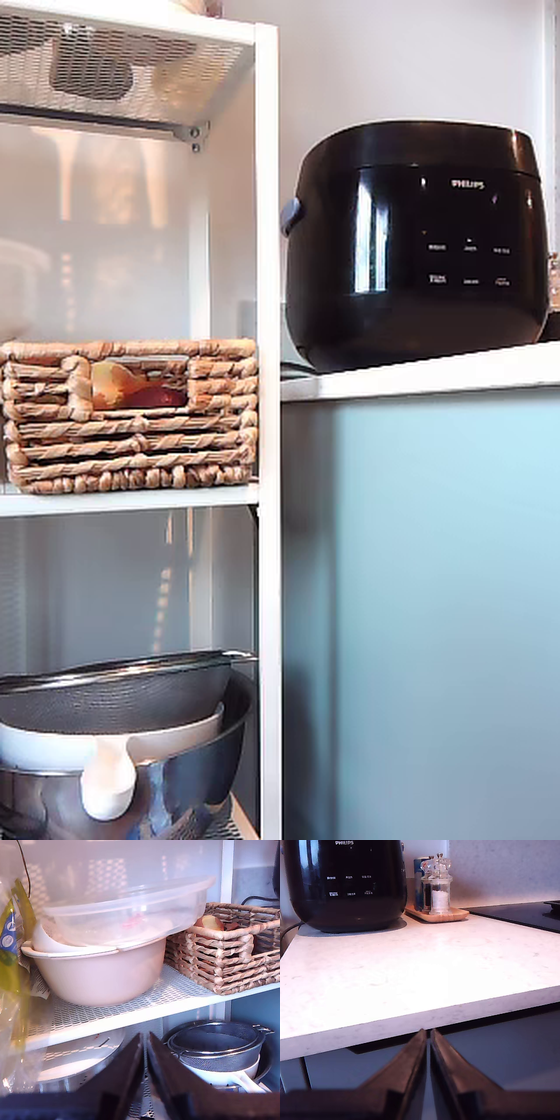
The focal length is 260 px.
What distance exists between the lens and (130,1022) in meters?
0.416

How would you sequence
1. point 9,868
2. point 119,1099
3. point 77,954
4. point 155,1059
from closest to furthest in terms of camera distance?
point 119,1099 → point 155,1059 → point 77,954 → point 9,868

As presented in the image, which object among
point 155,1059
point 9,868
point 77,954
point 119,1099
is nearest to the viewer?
point 119,1099

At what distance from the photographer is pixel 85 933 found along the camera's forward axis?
0.361 meters

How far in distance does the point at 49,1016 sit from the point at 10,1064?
0.115 meters

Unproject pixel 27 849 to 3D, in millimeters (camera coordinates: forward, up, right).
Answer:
(561, 275, -235)

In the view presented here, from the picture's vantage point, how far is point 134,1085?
0.321ft

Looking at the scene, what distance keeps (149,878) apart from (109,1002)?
37.5cm

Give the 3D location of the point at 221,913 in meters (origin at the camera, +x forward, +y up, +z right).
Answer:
(0.655, 0.163, 0.200)

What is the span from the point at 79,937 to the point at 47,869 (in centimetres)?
30.6

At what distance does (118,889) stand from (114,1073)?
1.953 ft

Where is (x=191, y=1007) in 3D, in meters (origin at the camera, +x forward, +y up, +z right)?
(0.438, -0.045, 0.086)

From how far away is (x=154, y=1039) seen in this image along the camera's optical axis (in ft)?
0.399

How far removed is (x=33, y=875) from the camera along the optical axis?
0.579 m

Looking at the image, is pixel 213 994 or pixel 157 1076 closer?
pixel 157 1076

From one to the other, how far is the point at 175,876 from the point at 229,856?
5.61 inches

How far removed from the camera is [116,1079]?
0.280 feet

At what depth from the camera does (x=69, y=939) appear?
1.223 ft

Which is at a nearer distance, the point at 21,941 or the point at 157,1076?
the point at 157,1076

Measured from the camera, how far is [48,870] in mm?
583

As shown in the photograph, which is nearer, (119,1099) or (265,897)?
(119,1099)

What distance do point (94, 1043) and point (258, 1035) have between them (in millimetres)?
385

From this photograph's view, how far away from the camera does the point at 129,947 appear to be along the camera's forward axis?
350 mm
